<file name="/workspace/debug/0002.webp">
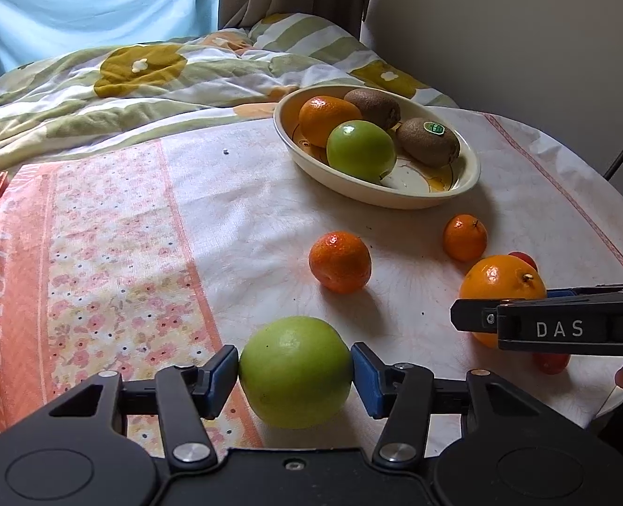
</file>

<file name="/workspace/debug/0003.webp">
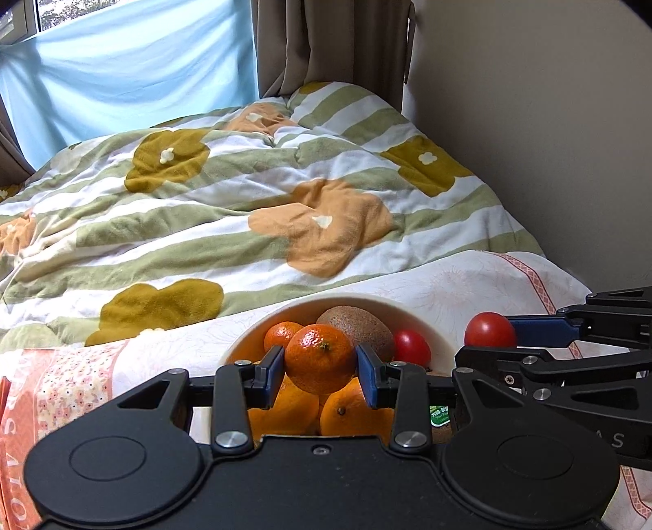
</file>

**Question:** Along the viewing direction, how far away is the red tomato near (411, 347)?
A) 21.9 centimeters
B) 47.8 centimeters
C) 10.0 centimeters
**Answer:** A

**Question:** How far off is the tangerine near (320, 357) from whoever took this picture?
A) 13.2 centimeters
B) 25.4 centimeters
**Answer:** A

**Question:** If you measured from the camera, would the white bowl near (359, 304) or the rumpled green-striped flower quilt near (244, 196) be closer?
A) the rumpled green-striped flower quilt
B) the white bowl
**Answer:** B

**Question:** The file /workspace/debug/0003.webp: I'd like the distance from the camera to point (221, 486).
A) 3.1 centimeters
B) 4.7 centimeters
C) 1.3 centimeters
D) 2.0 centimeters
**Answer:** B

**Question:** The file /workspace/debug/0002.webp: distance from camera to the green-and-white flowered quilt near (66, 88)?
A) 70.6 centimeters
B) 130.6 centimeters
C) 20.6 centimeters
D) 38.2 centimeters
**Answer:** A

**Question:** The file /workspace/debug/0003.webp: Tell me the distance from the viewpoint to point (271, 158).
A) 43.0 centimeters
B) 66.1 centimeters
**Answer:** B

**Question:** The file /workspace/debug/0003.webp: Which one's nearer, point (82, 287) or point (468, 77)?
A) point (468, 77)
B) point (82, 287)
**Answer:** B

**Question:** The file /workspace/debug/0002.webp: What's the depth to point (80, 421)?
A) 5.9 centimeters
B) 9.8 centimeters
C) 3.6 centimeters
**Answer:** A

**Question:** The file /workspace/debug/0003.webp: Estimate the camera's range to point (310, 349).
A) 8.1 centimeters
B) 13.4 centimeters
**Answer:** B

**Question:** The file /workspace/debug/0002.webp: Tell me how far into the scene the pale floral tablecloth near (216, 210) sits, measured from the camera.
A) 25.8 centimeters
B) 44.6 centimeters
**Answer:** A

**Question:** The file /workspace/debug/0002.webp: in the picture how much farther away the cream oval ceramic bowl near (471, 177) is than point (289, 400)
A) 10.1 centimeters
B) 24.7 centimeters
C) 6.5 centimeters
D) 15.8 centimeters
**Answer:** D

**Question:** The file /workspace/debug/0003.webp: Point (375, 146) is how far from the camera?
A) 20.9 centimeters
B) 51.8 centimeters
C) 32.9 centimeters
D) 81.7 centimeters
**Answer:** D

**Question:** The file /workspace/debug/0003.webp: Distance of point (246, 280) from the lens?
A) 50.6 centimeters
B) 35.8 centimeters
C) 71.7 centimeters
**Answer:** A

